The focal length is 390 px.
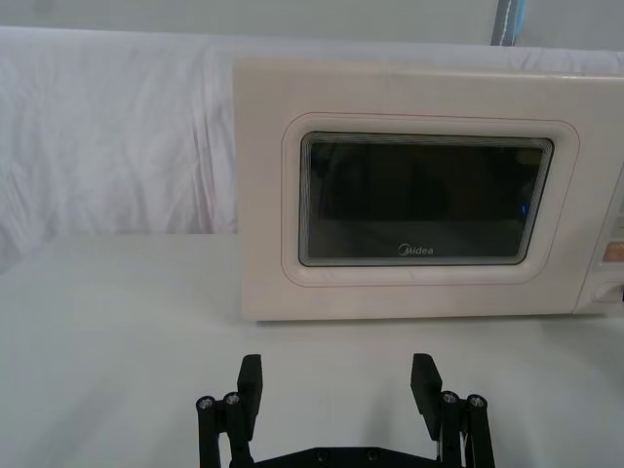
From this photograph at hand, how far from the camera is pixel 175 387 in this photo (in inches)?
12.73

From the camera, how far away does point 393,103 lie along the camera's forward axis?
12.12 inches

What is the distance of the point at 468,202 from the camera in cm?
35.4

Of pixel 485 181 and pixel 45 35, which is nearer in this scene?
pixel 485 181

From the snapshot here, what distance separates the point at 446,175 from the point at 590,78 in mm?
138

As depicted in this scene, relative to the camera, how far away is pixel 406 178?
339 mm

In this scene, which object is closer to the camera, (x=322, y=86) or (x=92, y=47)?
(x=322, y=86)

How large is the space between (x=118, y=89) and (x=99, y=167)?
0.423 feet

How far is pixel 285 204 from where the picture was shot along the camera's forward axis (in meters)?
0.33

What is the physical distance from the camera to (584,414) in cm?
30.4

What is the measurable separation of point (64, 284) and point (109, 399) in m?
0.22

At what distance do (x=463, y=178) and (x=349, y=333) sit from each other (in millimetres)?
184

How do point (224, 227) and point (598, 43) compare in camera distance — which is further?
point (598, 43)

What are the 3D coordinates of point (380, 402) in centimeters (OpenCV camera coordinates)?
(5.3, 13.6, 31.1)

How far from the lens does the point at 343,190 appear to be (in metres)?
0.34

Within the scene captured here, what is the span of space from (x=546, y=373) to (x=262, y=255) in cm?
27.5

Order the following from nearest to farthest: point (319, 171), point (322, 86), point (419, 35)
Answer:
point (322, 86)
point (319, 171)
point (419, 35)

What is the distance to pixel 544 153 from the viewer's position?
340 mm

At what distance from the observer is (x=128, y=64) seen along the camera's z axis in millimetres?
579

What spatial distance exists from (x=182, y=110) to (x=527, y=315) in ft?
1.84

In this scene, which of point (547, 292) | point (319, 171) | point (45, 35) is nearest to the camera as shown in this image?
point (319, 171)

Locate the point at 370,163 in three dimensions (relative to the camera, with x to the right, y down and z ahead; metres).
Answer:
(0.048, -0.061, 0.330)

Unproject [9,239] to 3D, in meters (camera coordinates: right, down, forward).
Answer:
(-0.519, 0.008, 0.650)
